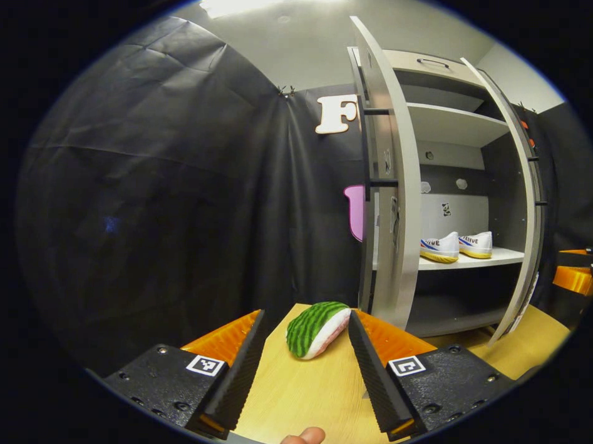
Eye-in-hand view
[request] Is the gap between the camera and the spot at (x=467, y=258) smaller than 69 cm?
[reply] Yes
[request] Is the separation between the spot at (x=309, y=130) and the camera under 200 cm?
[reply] Yes
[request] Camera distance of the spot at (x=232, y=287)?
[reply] 58.2 cm
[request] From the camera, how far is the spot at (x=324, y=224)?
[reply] 94.7 cm
